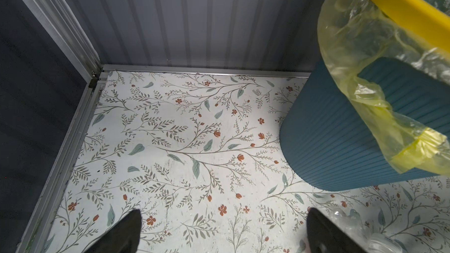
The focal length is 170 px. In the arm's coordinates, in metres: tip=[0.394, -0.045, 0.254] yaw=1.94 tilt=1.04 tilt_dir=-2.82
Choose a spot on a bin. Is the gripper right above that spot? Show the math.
Bin: at (345, 141)
Going straight down, the gripper lands at: (210, 233)
Error right in the picture: about 0.170 m
Error up in the picture: about 0.090 m
Picture right, in the arm's axes = (cos(yaw), sin(yaw)) = (cos(1.94), sin(1.94)) = (-0.361, 0.933)
Picture up, in the arm's axes = (-sin(yaw), cos(yaw)) = (-0.933, -0.361)
Move = error right * picture right + error up * picture up = 0.170 * (-0.361, 0.933) + 0.090 * (-0.933, -0.361) = (-0.145, 0.126) m
Goal = tip + move = (0.394, -0.045) + (-0.145, 0.126) = (0.249, 0.081) m
Distance to move = sqrt((-0.145)^2 + 0.126^2) = 0.192 m
Lined up (within 0.02 m)? 0.192 >= 0.02, so no
